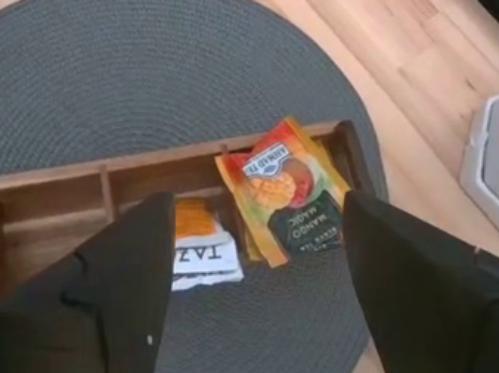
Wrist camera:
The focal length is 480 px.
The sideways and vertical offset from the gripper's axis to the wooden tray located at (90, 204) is 0.098 metres to the left and 0.104 metres down.
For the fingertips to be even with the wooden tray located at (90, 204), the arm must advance 0.188 metres.
